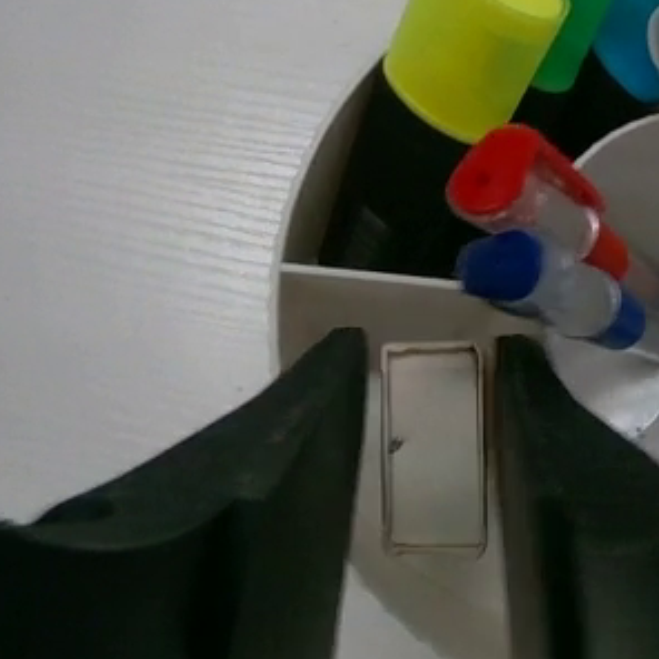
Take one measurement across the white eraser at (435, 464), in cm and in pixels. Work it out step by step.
Actual size ≈ 2.9 cm
Endpoints: (434, 550), (437, 343)
Size in the image = √((437 - 434)² + (550 - 343)²) = 207 px
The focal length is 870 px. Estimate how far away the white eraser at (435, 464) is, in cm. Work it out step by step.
Depth = focal length × actual size / size in the image = 870 × 2.9 / 207 = 12.2 cm
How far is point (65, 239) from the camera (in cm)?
24.7
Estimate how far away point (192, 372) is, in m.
0.244
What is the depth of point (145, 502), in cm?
7.5
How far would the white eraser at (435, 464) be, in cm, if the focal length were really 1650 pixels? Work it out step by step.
Depth = focal length × actual size / size in the image = 1650 × 2.9 / 207 = 23.1 cm
